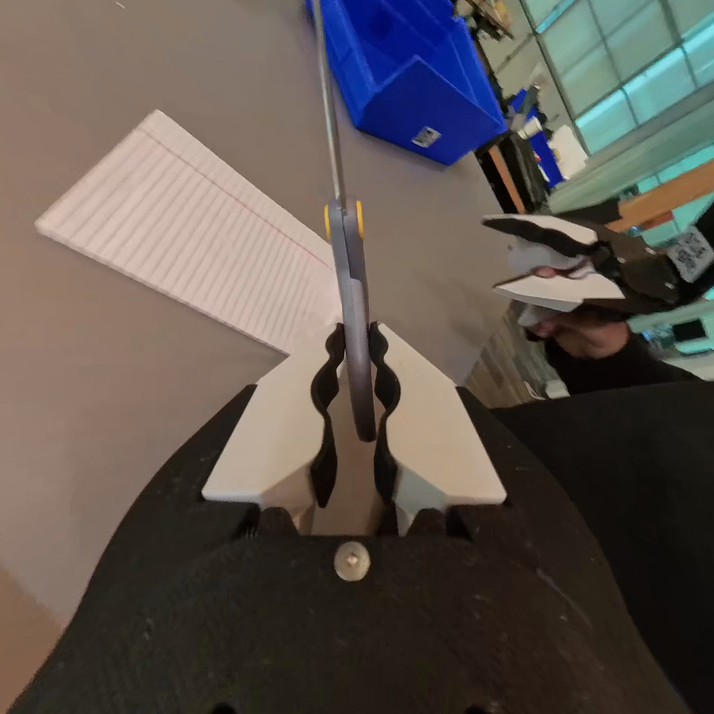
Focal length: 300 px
How far from the surface at (640,353) is the surface at (627,241)? Roughly is fine.
About 12cm.

Work out whether the surface at (640,353) or the surface at (197,308) is the more distant one.
The surface at (640,353).

the depth at the surface at (627,241)? Roughly is fine.
About 27cm.

Tell me how far into the scene the surface at (491,212) sits, measured from the camera. Roughly is fine.
About 66cm.

Distance of the surface at (491,212) relative to the surface at (197,308)? Roughly is fine.
About 67cm.

Is the surface at (177,101) less than 40cm out from the lens? Return a boolean.
True

How far is the surface at (472,557) from where the picture was taken? Roughly is fine.
About 5cm.

